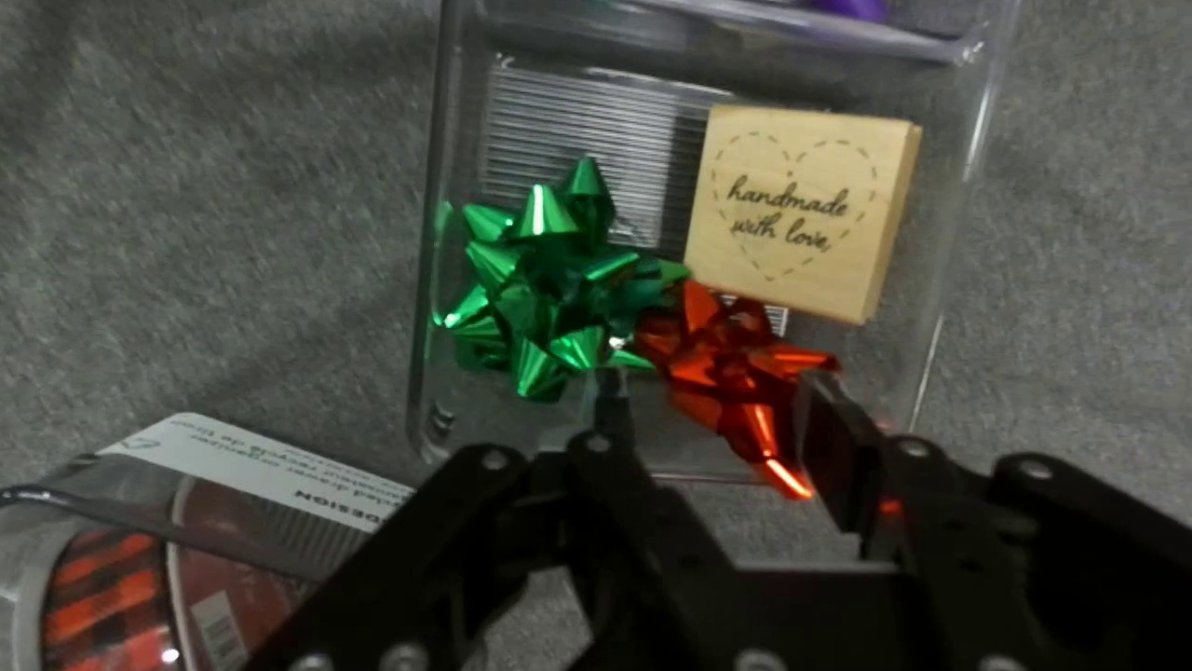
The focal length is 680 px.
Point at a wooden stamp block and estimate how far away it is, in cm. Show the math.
Location: (800, 210)
Edges: (696, 190), (899, 226)
Size in the image = sqrt((899 - 696)^2 + (226 - 190)^2) = 206 px
Actual size ≈ 5.4 cm
Distance from the camera = focal length * actual size / size in the image = 680 * 5.4 / 206 = 17.8 cm
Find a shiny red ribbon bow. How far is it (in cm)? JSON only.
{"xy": [727, 360], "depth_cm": 17.6}
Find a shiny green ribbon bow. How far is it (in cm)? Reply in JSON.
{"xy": [549, 288], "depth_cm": 17.8}
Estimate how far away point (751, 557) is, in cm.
24.8
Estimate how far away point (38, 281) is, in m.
0.190
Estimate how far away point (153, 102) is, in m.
0.184
